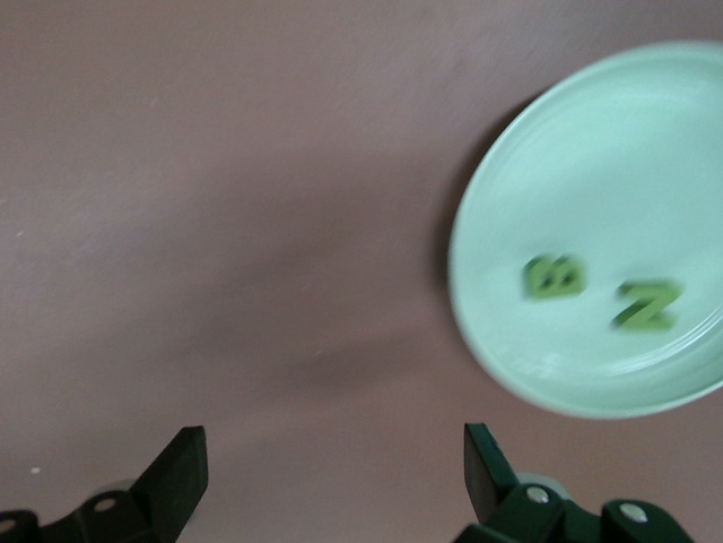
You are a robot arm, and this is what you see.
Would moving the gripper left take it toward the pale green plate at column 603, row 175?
no
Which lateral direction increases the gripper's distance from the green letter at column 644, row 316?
left
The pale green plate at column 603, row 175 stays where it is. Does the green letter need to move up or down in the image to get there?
up
